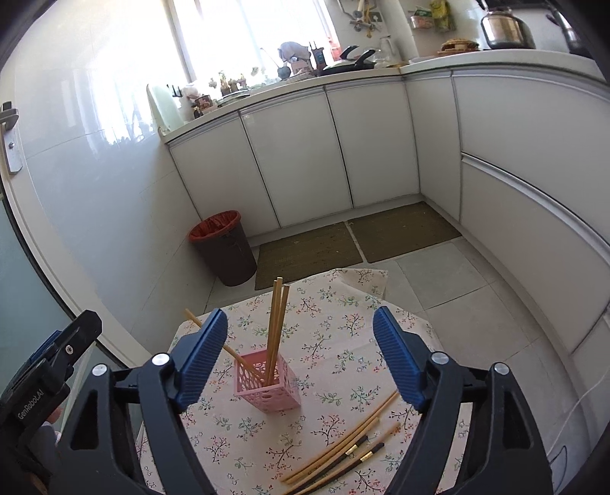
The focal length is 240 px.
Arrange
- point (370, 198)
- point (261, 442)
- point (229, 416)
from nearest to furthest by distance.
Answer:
point (261, 442) < point (229, 416) < point (370, 198)

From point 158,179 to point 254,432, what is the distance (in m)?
0.996

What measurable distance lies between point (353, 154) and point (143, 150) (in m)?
0.968

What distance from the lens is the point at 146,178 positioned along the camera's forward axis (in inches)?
30.50

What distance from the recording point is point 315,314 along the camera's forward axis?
49.2 cm

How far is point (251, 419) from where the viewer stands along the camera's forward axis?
1.080ft

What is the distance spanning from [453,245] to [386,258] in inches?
12.86

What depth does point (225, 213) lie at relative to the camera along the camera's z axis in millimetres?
1121

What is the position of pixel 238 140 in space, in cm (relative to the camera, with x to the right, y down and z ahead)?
(-29.3, -51.9, 98.1)

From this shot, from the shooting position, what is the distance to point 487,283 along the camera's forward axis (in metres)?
0.669

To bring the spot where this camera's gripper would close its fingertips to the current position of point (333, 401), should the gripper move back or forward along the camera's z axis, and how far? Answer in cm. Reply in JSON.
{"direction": "forward", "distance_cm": 19.9}

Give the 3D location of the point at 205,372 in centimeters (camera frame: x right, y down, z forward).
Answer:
(-3.9, 4.9, 8.1)

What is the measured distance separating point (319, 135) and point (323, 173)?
191mm

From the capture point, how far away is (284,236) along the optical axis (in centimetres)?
131.6

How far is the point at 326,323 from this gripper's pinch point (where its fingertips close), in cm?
36.1

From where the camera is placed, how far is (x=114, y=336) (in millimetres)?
378

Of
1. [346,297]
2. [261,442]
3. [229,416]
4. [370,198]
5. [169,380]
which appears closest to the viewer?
[169,380]

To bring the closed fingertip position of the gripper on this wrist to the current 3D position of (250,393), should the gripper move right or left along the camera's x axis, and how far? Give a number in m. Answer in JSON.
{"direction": "left", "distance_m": 0.072}

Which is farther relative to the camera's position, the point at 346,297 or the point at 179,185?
the point at 179,185

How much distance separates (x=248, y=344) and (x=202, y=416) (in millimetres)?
191

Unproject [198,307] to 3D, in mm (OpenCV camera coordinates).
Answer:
(-465, 253, 969)

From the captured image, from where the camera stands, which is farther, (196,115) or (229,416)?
(196,115)

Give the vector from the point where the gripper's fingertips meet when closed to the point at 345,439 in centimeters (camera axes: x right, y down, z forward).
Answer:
(6.6, 24.5, 13.3)

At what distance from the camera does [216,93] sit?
1.289 meters

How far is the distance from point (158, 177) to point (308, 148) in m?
0.703

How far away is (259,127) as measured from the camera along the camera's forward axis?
3.143ft

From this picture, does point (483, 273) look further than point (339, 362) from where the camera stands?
Yes
